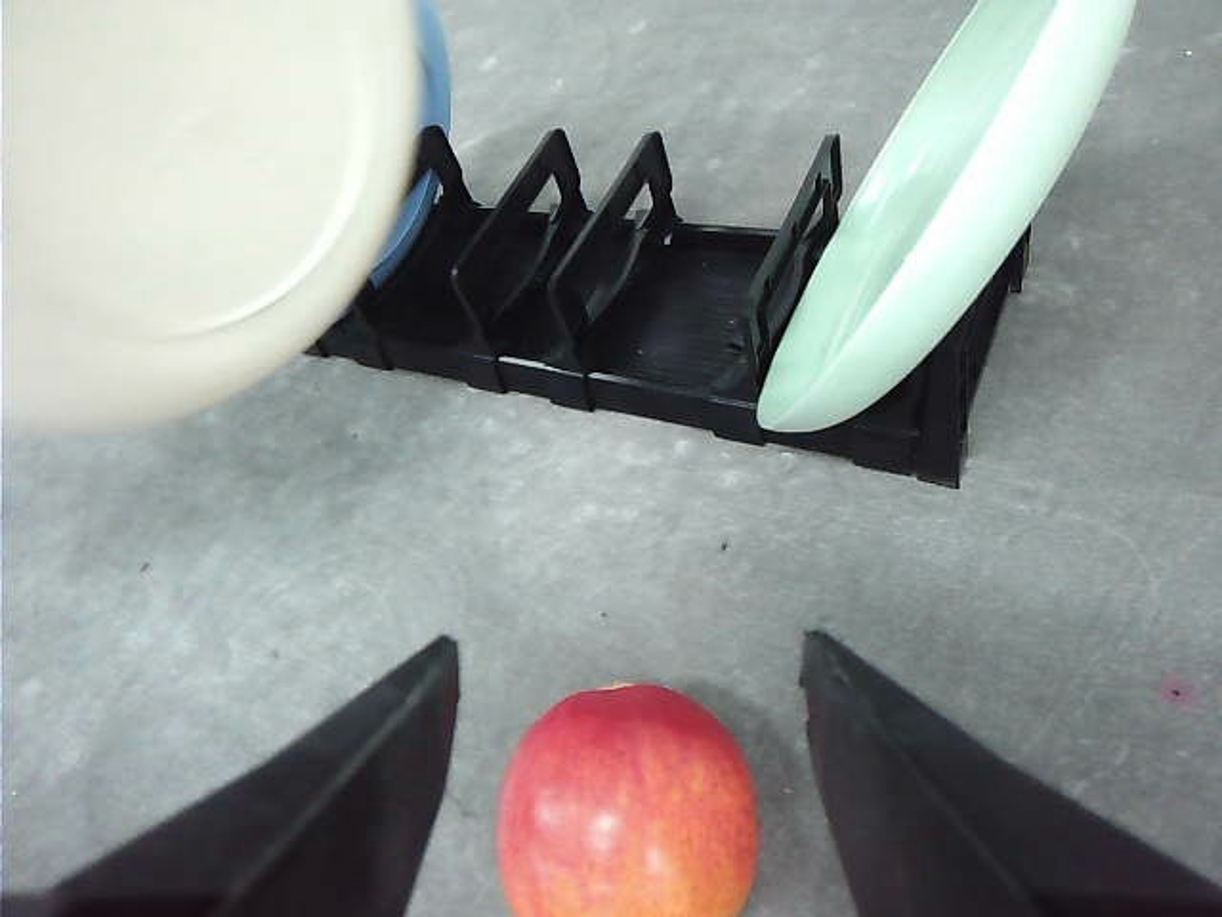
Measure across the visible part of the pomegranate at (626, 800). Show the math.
Physical size ~ 7.4 cm
Opposite edges: (501, 800), (755, 800)
Size in pixels = 755 - 501 = 254 px
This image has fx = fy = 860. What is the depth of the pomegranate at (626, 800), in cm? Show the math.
Distance = focal length * physical size / size in pixels = 860 * 7.4 / 254 = 25.1 cm
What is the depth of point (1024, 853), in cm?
7.2
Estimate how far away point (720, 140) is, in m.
0.509
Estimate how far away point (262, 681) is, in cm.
37.7
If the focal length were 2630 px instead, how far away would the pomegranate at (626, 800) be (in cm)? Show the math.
Distance = focal length * physical size / size in pixels = 2630 * 7.4 / 254 = 76.6 cm
